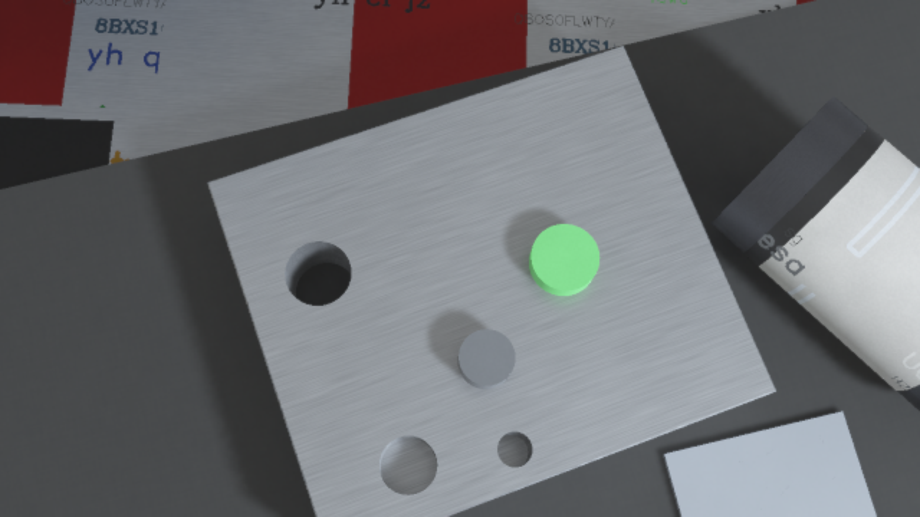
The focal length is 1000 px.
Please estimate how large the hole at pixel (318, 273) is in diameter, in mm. approximately 22 mm
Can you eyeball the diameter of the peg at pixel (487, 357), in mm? approximately 18 mm
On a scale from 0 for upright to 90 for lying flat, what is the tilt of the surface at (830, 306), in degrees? approximately 12 degrees
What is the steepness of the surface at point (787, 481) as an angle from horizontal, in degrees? approximately 0 degrees
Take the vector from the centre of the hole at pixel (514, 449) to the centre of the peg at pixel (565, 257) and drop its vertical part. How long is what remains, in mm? approximately 64 mm
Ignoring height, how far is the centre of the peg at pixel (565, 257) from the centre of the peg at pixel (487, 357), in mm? approximately 42 mm
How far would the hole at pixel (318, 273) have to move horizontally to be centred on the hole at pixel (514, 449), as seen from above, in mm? approximately 86 mm
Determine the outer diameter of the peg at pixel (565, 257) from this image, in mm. approximately 23 mm
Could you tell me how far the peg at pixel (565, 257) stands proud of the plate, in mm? approximately 8 mm
